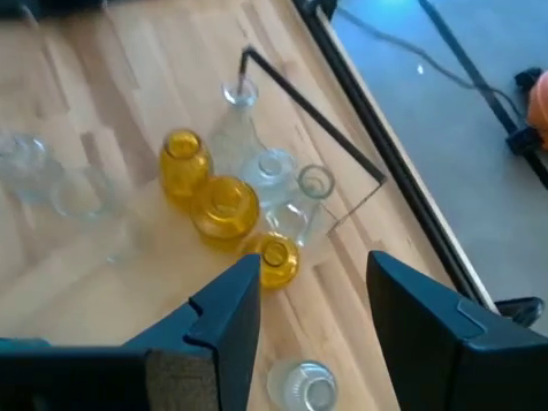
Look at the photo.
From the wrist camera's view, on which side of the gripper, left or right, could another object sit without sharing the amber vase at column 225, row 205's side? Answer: right
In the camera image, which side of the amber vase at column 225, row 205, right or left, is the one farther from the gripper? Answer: left
